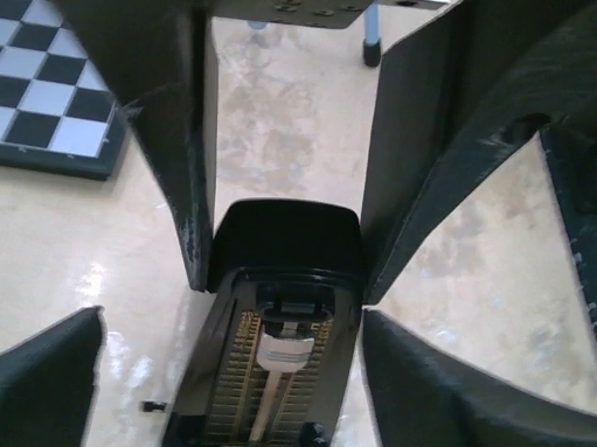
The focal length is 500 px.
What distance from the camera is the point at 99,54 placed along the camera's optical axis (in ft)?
0.269

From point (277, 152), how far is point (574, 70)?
0.350m

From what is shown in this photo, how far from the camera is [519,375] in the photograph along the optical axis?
1.138 feet

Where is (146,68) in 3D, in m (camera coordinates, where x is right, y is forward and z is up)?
(-0.026, 0.085, 0.027)

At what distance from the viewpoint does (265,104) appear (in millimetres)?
456

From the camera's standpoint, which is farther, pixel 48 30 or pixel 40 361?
pixel 48 30

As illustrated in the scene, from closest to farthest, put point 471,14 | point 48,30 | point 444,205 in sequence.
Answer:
point 471,14 < point 444,205 < point 48,30

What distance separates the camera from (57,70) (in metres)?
0.407

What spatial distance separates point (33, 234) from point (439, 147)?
1.050ft

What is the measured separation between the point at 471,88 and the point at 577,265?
0.370 m

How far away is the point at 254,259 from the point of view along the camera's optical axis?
0.133 metres

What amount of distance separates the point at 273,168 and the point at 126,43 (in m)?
0.334

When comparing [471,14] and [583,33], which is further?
[471,14]

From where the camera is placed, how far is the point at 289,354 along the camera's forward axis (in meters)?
0.146

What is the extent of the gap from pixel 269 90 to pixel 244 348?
1.168 feet

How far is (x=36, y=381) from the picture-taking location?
0.098 m

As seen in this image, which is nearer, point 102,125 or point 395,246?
point 395,246

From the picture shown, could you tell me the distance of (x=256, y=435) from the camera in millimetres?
197

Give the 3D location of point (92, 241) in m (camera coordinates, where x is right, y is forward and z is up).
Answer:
(-0.146, 0.345, -0.012)

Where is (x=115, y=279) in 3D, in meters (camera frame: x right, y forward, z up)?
(-0.125, 0.332, -0.038)

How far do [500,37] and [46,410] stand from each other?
11.3 cm

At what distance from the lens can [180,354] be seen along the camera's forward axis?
1.020ft

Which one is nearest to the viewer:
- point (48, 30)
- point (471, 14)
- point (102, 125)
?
point (471, 14)
